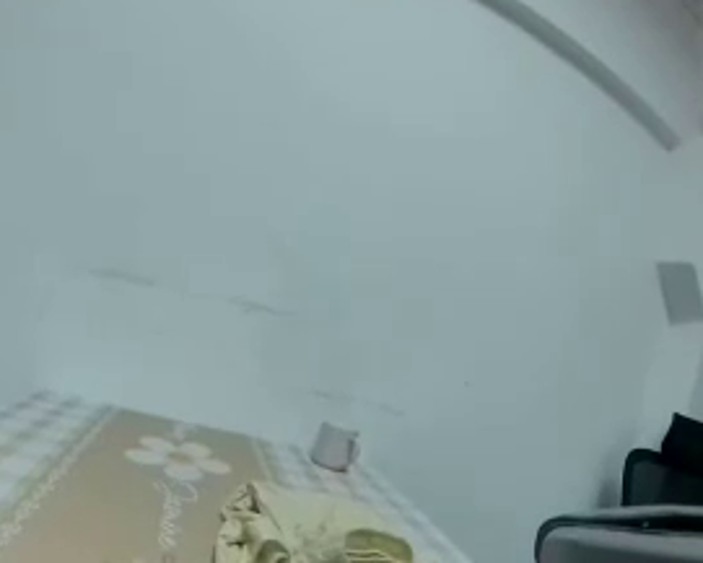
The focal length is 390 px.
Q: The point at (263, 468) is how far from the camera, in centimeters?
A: 59.9
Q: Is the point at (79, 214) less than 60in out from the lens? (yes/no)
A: yes
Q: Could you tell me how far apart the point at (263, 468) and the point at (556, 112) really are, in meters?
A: 1.198
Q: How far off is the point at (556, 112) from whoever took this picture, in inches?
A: 43.8
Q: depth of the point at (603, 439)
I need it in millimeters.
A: 1102
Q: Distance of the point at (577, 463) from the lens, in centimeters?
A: 105.8
